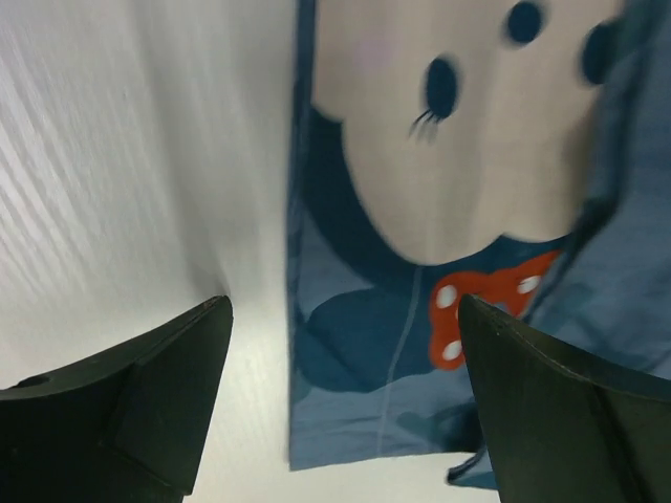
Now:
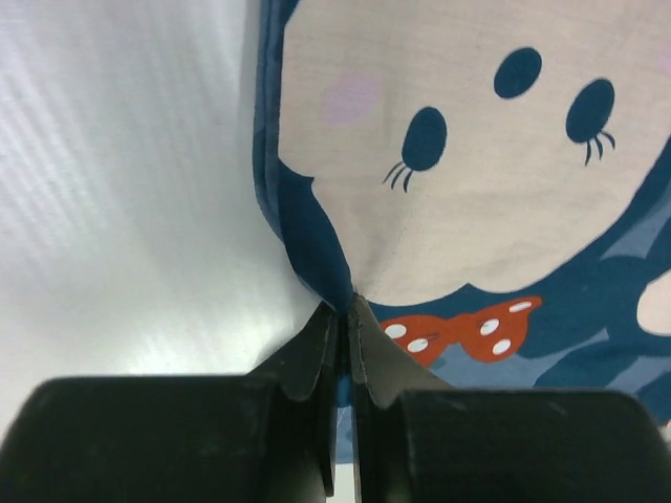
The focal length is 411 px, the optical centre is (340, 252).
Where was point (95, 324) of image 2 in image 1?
[2, 303]
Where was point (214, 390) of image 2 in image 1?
on the gripper
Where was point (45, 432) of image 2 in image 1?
on the gripper
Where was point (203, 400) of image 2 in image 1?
on the gripper
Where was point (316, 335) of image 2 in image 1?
on the gripper
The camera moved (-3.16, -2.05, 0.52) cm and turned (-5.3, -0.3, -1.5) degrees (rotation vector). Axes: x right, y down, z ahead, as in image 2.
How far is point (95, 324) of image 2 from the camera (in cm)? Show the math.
In image 1: (2, 303)
Lens distortion: small
With the camera's turn undone = (2, 303) rotated by (5.3, 0.3, 1.5) degrees = (7, 256)
Shift in x = 7 - 95 = -88 px
Pixels from centre = 7 - 340 = -333 px
Depth = (focal length × move right - pixels from centre × move ahead) / shift = (411 × (-3.16) - (-333) × 0.52) / (-88) = (-1298.76 - (-173.16)) / (-88) = -1125.6 / (-88) = 12.8 cm
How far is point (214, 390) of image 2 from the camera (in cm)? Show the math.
In image 1: it moves with the camera, so can't triangulate
Depth ≈ 3.4 cm
